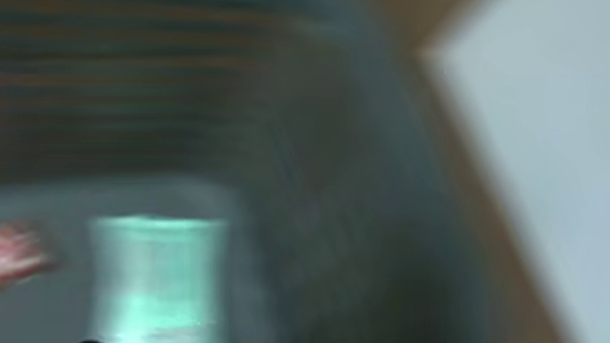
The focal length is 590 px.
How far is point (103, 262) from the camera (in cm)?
46.6
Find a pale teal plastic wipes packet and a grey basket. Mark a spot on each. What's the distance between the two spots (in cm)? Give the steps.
Pale teal plastic wipes packet: pixel (159, 329), depth ≈ 45.8 cm
Grey basket: pixel (67, 74), depth ≈ 37.4 cm
Offset in the image plane ≈ 18.8 cm
Depth offset = 45.8 - 37.4 = 8.4 cm
Total distance = √(offset in the image plane² + depth offset²) = √(18.8² + 8.4²) = 20.6 cm
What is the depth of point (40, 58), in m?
0.354
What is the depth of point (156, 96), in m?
0.424
